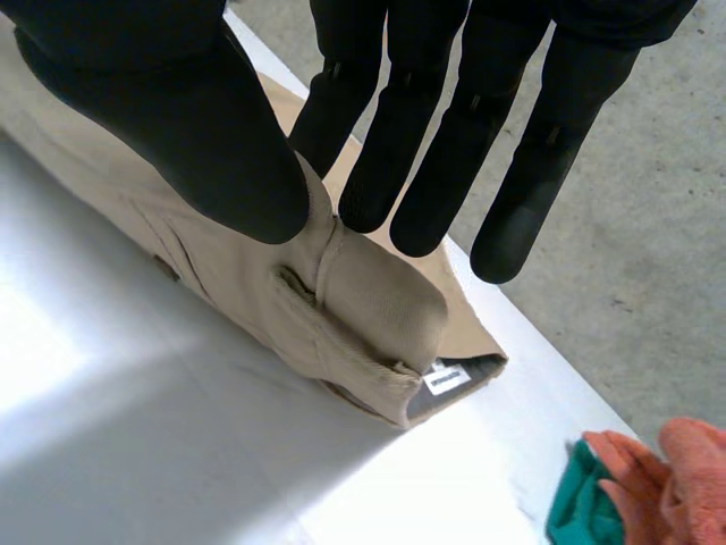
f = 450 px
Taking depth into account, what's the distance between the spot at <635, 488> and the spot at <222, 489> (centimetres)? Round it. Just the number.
32
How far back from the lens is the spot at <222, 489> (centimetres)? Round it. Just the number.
18
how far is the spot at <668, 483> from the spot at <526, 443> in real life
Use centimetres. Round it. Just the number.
10
